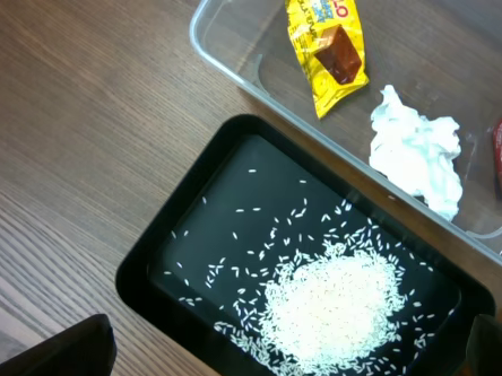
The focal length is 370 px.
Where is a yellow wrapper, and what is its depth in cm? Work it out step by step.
Location: (322, 18)
Opposite edges: (298, 60), (363, 44)
Span in the image = sqrt((363 - 298)**2 + (60 - 44)**2) = 67 px
Physical span ~ 5.3 cm
Distance from the camera = focal length * physical span / span in the image = 370 * 5.3 / 67 = 29.3 cm
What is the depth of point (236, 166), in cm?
33.0
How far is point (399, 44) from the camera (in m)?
0.326
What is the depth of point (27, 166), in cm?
33.6
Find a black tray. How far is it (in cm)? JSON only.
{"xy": [187, 241], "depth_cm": 33.4}
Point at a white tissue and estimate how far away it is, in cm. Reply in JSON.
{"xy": [415, 142], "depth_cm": 29.6}
